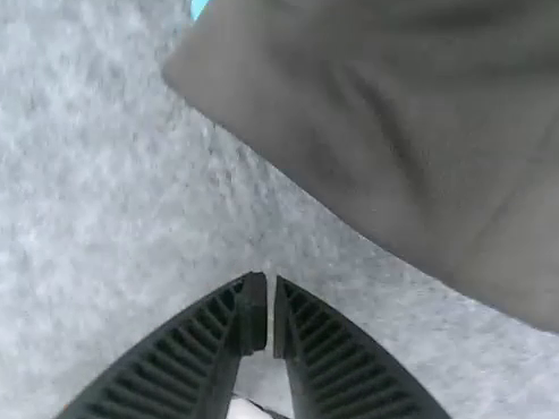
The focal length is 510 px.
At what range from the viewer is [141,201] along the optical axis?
0.764 feet

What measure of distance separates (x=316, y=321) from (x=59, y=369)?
0.642 feet

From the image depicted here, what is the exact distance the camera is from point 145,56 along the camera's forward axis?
0.215 metres

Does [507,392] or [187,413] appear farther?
[507,392]

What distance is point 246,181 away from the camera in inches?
9.02

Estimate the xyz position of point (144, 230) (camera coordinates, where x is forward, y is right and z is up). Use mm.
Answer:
(237, -62, -10)

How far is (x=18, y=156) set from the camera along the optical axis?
229mm

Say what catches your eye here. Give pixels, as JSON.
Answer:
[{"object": "shirt", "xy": [438, 126]}]

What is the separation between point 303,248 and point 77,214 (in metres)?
0.103

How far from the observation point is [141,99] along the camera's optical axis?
0.220m

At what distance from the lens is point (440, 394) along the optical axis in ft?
0.821

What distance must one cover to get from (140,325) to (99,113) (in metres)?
0.101

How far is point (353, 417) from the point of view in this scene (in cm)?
8.5

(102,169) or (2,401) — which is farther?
(2,401)

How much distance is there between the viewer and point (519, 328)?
0.245 m

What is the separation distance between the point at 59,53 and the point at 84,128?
3.2cm

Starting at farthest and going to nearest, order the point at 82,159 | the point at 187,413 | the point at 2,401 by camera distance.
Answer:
1. the point at 2,401
2. the point at 82,159
3. the point at 187,413

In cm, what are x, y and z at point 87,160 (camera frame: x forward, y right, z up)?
(22.8, -8.4, 2.2)
